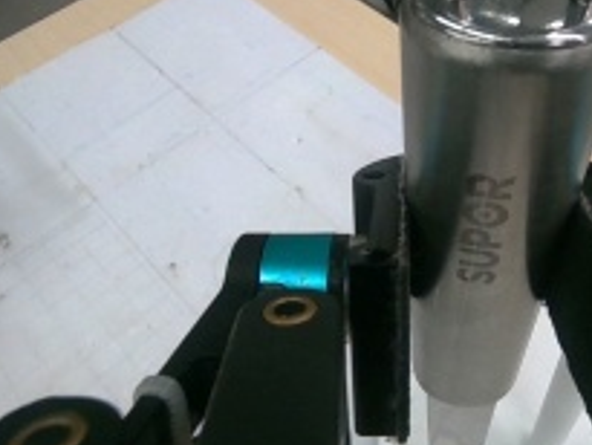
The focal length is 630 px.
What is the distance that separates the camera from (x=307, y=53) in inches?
25.36

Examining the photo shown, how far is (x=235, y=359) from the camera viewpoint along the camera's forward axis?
0.214ft

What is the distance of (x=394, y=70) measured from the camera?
616mm

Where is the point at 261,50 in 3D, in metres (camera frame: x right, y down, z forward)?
(-0.033, -0.178, 0.657)

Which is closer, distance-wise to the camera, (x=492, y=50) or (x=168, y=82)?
(x=492, y=50)

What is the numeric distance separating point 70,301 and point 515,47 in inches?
20.24

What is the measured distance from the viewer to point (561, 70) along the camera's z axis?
66 mm

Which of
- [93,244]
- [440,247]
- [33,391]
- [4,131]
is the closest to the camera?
[440,247]

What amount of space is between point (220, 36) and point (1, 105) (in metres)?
0.223

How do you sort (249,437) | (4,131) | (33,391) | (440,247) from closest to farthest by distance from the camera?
(249,437) → (440,247) → (33,391) → (4,131)

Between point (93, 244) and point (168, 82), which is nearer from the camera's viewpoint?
point (93, 244)

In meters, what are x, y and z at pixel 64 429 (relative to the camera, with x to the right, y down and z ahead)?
(-0.020, 0.018, 0.061)

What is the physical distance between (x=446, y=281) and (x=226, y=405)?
0.160ft

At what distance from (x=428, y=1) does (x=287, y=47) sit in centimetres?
60.3

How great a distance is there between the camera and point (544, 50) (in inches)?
2.54

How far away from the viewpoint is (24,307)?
54.0 cm

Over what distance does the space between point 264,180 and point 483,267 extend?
47.9 cm

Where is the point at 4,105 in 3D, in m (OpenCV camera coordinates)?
(-0.282, -0.117, 0.675)

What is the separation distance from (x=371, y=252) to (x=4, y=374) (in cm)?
49.4

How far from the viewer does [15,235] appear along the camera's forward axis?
0.582 m

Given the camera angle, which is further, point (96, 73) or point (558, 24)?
point (96, 73)

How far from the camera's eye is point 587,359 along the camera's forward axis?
8.4 centimetres

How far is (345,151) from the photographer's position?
1.853ft
